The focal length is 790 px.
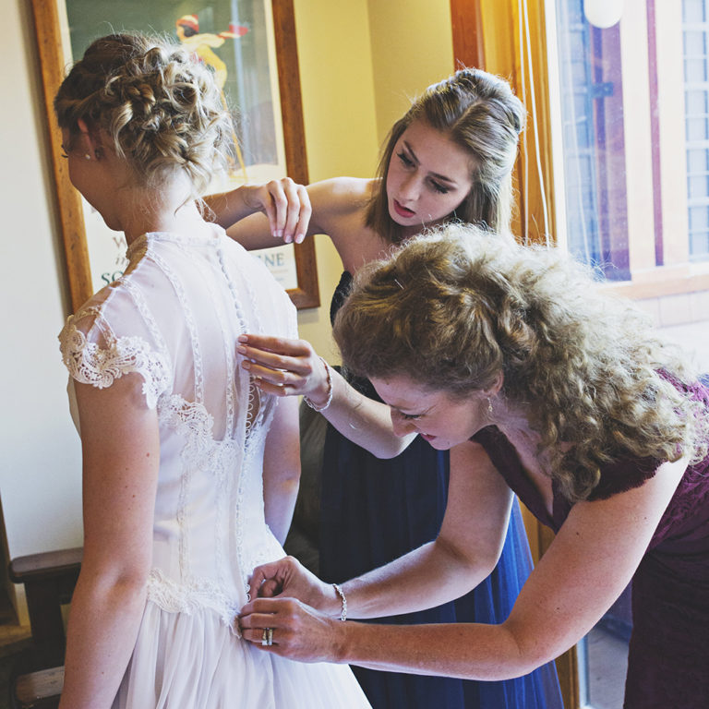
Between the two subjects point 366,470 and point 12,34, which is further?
point 12,34

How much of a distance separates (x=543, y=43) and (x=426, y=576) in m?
1.48

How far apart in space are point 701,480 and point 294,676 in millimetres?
636

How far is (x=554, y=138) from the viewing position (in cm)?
212

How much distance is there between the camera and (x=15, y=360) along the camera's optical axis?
278cm

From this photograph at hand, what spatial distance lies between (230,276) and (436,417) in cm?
36

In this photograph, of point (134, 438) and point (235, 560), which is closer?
point (134, 438)

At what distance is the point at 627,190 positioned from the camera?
2.07 metres

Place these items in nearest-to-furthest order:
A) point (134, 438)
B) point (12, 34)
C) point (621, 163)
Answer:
point (134, 438), point (621, 163), point (12, 34)

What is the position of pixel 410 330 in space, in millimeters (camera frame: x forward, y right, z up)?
(1002, 71, 30)

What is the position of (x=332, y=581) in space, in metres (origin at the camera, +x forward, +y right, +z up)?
(1.74, -0.05, -0.50)

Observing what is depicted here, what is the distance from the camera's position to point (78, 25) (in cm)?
274

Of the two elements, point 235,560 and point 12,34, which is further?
point 12,34

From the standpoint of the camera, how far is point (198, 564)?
112 cm

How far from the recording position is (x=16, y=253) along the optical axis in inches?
108

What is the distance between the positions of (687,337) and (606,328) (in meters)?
1.05

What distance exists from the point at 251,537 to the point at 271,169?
84.0 inches

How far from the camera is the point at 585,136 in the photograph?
212 cm

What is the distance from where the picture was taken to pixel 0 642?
2967mm

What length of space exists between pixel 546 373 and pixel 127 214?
61 cm

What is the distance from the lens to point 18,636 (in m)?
3.00

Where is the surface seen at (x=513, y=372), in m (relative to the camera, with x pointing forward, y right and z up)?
(1.03, 0.21, -0.02)

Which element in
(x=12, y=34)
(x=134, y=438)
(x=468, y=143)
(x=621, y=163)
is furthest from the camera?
(x=12, y=34)
